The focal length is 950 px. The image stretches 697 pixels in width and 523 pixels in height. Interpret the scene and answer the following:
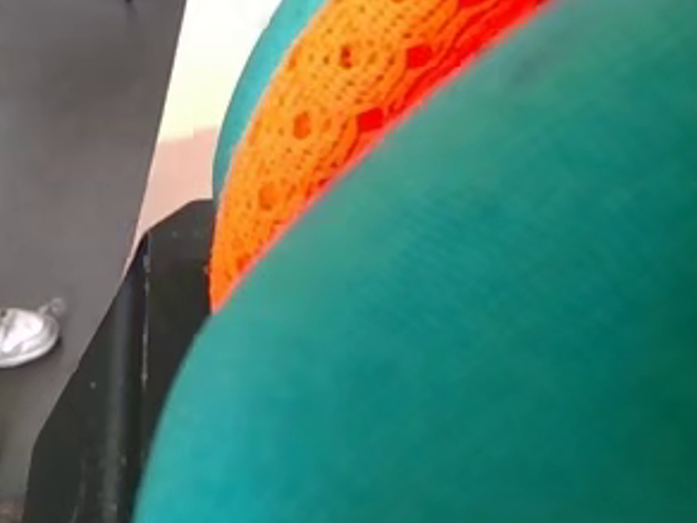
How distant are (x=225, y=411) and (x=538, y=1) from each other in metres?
0.030

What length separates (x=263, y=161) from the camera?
0.205 ft

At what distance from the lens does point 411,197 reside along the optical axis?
4.9cm

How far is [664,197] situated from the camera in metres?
0.046

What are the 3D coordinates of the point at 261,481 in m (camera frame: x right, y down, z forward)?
(-0.005, 0.012, 0.052)

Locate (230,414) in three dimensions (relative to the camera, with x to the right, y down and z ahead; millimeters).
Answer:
(-7, 8, 53)

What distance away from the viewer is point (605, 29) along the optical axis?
46mm

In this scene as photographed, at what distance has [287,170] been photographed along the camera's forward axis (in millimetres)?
62

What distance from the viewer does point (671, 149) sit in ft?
0.149

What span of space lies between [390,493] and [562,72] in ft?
0.076

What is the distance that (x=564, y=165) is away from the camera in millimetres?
46

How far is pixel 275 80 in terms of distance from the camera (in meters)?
0.062

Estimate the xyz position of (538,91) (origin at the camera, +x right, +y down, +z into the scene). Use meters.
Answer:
(0.009, -0.008, 0.046)

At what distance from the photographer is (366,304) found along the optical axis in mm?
49
